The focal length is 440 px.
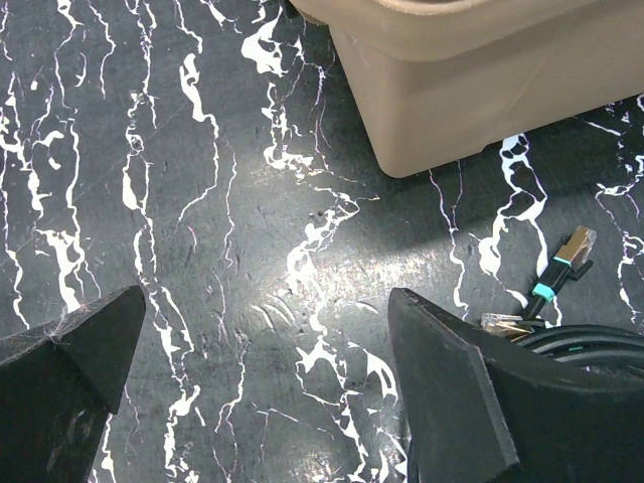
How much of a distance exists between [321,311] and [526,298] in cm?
11.1

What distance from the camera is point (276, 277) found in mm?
259

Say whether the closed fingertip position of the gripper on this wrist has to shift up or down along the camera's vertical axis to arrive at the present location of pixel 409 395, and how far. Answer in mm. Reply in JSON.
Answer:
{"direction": "down", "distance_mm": 25}

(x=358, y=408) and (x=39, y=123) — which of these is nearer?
(x=358, y=408)

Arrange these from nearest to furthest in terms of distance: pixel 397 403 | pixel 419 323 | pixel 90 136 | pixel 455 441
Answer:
pixel 455 441 < pixel 419 323 < pixel 397 403 < pixel 90 136

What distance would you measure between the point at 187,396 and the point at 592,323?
0.23m

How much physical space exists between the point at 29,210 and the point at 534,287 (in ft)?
1.06

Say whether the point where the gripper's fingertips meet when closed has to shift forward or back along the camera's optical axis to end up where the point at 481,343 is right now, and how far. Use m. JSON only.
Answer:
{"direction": "back", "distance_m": 0.053}

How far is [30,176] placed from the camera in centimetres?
28.9

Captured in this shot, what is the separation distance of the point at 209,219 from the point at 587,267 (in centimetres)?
21.2

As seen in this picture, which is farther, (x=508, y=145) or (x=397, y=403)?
(x=508, y=145)

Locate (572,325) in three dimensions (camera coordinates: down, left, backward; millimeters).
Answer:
(41, -121, -221)

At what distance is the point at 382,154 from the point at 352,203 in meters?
0.04

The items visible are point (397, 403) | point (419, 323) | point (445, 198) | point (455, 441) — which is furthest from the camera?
point (445, 198)

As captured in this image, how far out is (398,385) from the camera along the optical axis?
240 mm

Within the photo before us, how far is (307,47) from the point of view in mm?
288

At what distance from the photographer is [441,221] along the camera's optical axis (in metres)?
0.26

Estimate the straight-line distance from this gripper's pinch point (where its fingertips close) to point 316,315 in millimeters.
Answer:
108

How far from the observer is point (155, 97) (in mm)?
292

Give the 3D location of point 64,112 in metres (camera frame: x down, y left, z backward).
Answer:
(-0.093, 0.185, -0.297)

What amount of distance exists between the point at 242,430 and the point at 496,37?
0.733 ft

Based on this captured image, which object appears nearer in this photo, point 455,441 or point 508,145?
point 455,441

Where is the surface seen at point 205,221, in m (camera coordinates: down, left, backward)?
(-0.012, 0.074, -0.270)

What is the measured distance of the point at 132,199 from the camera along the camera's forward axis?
27.8 centimetres

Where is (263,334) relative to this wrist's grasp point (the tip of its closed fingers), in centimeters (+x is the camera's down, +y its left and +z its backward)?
(3.5, 1.4, -10.5)

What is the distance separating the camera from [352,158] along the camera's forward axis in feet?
0.88

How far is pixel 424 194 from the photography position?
0.855 ft
